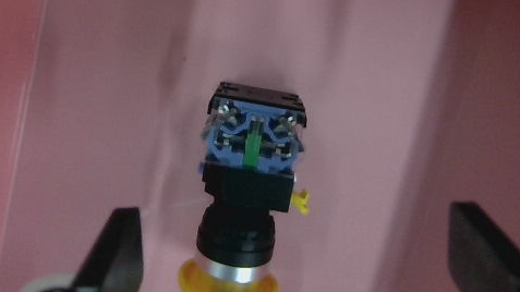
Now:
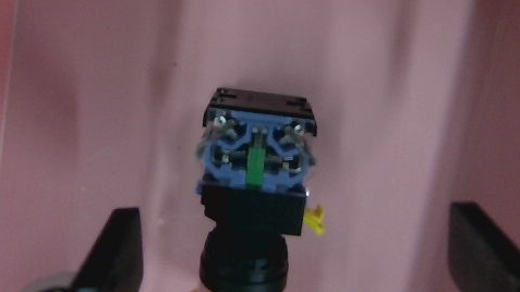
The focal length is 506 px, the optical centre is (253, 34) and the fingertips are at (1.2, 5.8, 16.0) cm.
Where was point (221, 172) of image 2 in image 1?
[222, 153]
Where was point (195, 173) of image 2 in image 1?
[198, 154]
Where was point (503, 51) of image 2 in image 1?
[474, 64]
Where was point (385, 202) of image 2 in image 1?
[363, 189]
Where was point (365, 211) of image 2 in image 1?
[345, 197]
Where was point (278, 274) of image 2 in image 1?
[266, 245]
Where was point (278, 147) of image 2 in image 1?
[273, 134]
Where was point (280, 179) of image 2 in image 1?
[273, 162]
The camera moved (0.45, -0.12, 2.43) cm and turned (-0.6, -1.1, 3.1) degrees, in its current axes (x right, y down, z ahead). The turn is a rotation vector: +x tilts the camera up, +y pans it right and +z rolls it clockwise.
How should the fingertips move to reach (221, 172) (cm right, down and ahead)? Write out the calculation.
In image 1: (222, 153)
Lens distortion: small
Corrected for the turn = (222, 153) rotated by (0.6, 1.1, -3.1) degrees = (238, 149)
Disparity in y = 149 - 172 = -23 px
Pixels from centre = 149 - 34 = 115 px
Depth = (focal length * move down - pixels from centre * move ahead) / disparity = (506 * (-0.12) - 115 * 2.43) / (-23) = (-60.72 - 279.45) / (-23) = -340.17 / (-23) = 14.8 cm
Right of the camera = (x - centre x) * depth / focal length = (221 - 253) * 14.8 / 506 = -0.9 cm
Down from the camera = (y - centre y) * depth / focal length = (172 - 34) * 14.8 / 506 = 4.0 cm
From the fingertips = (right, down, depth) - fingertips = (-0.9, 4.0, 14.8) - (1.2, 5.8, 16.0) = (-2.1, -1.8, -1.2) cm
Would the fingertips close on that exact spot? no
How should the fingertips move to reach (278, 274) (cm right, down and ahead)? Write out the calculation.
In image 1: (266, 245)
Lens distortion: small
Corrected for the turn = (266, 245) rotated by (0.6, 1.1, -3.1) degrees = (287, 238)
Disparity in y = 238 - 274 = -36 px
Pixels from centre = 238 - 34 = 204 px
Depth = (focal length * move down - pixels from centre * move ahead) / disparity = (506 * (-0.12) - 204 * 2.43) / (-36) = (-60.72 - 495.72) / (-36) = -556.44 / (-36) = 15.5 cm
Right of the camera = (x - centre x) * depth / focal length = (278 - 253) * 15.5 / 506 = 0.8 cm
Down from the camera = (y - centre y) * depth / focal length = (274 - 34) * 15.5 / 506 = 7.4 cm
From the fingertips = (right, down, depth) - fingertips = (0.8, 7.4, 15.5) - (1.2, 5.8, 16.0) = (-0.4, 1.6, -0.5) cm
Would the fingertips close on that exact spot? maybe
